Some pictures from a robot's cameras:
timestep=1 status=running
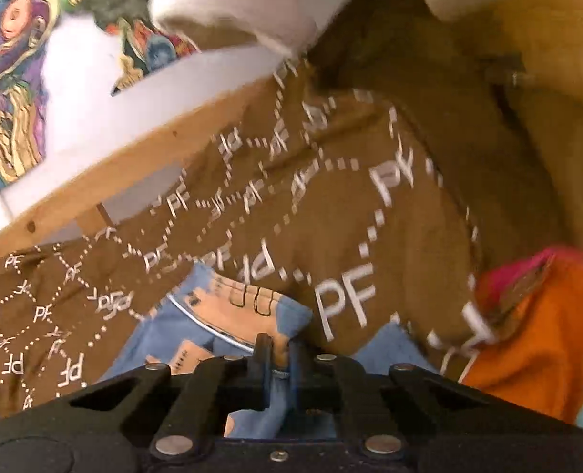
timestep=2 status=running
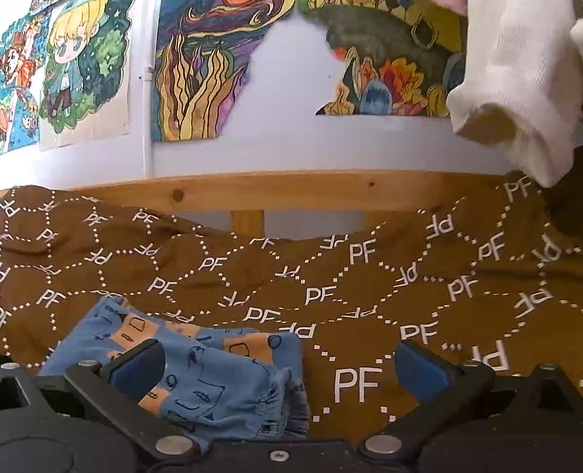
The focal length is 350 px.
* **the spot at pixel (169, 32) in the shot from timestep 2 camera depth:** 0.543 m.
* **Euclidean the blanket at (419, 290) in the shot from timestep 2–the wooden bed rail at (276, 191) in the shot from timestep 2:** 0.258 m.
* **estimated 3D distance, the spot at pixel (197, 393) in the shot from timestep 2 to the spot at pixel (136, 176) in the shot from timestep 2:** 0.500 m.
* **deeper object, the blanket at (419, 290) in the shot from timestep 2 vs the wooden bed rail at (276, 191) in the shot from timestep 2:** The wooden bed rail.
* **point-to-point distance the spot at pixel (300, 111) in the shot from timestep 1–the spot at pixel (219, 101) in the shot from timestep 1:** 0.209 m.
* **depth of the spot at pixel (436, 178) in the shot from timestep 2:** 0.452 m.
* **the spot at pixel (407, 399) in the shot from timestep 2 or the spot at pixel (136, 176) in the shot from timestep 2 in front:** The spot at pixel (407, 399) in the shot from timestep 2.
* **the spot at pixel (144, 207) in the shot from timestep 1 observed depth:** 0.479 m.
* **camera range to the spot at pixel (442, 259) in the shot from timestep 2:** 0.340 m.
